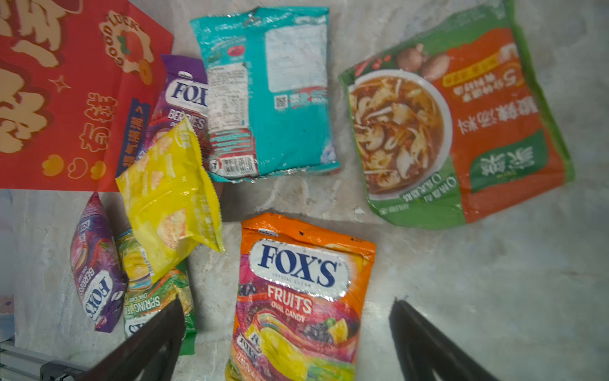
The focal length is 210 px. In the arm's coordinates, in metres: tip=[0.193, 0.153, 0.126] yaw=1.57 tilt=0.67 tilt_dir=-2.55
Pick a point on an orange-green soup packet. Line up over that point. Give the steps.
Orange-green soup packet: at (461, 125)
Spot straight below the gripper: (331, 262)
Gap right in the picture ≈ 0.097 m
Gap up in the picture ≈ 0.099 m
Picture right, in the arm's axes = (cos(yaw), sin(yaw)) = (cos(1.57), sin(1.57)) = (0.001, 1.000)
Picture up, in the arm's axes = (-sin(yaw), cos(yaw)) = (-1.000, 0.001)
Move = gap right · picture right + gap up · picture up = 0.097 · (0.001, 1.000) + 0.099 · (-1.000, 0.001) = (-0.099, 0.097) m
New position = tip + move = (0.193, 0.153) + (-0.099, 0.097) = (0.094, 0.250) m
Length of the move = √((-0.099)² + 0.097²) = 0.139 m
Lined up already (within 0.02 m)? 0.139 ≥ 0.02, so no
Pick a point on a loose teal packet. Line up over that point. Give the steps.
Loose teal packet: at (273, 98)
Spot straight below the gripper: (331, 262)
Gap right in the picture ≈ -0.047 m
Gap up in the picture ≈ 0.136 m
Picture right, in the arm's axes = (cos(yaw), sin(yaw)) = (cos(1.57), sin(1.57)) = (0.001, 1.000)
Picture up, in the arm's axes = (-sin(yaw), cos(yaw)) = (-1.000, 0.001)
Move = gap right · picture right + gap up · picture up = -0.047 · (0.001, 1.000) + 0.136 · (-1.000, 0.001) = (-0.136, -0.047) m
New position = tip + move = (0.193, 0.153) + (-0.136, -0.047) = (0.057, 0.106) m
Length of the move = √((-0.136)² + (-0.047)²) = 0.144 m
Lined up already (within 0.02 m)? 0.144 ≥ 0.02, so no
